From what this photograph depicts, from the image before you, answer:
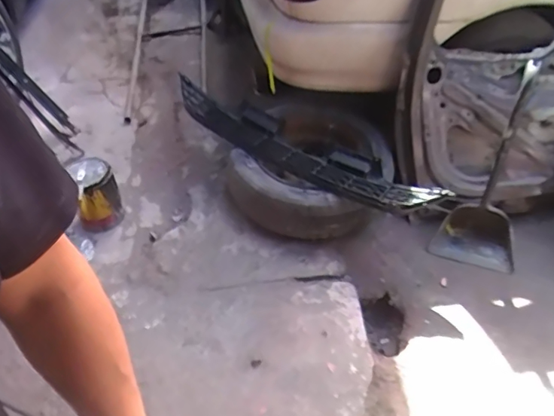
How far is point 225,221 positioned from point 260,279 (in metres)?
0.26

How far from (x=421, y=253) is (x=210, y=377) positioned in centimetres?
80.4

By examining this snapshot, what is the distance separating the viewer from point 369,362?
1327mm

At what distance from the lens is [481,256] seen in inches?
62.72

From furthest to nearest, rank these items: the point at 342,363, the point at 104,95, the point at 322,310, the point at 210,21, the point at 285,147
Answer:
the point at 210,21 → the point at 104,95 → the point at 285,147 → the point at 322,310 → the point at 342,363

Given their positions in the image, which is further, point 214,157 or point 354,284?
point 214,157

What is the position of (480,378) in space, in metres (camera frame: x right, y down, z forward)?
(0.586, 0.491, 1.380)

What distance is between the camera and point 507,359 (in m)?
1.36

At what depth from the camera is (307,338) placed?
1.40 m

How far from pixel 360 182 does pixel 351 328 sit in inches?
17.92

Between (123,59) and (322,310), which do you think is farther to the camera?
(123,59)

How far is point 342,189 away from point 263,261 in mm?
349

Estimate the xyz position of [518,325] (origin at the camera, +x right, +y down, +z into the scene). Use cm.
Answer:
(71.0, 34.5, 141.1)

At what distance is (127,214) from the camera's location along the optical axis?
5.569 feet

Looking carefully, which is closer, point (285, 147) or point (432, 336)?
point (432, 336)

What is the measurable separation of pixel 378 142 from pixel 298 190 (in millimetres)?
370

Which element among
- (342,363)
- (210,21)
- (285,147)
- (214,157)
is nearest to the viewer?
(342,363)

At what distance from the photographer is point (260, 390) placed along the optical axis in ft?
4.21

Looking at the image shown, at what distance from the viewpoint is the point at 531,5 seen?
1590mm

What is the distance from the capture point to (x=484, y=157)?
162.3cm

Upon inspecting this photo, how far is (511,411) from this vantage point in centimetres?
133.9

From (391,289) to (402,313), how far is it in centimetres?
8.2

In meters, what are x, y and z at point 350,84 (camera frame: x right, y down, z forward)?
(0.274, -0.459, 1.787)
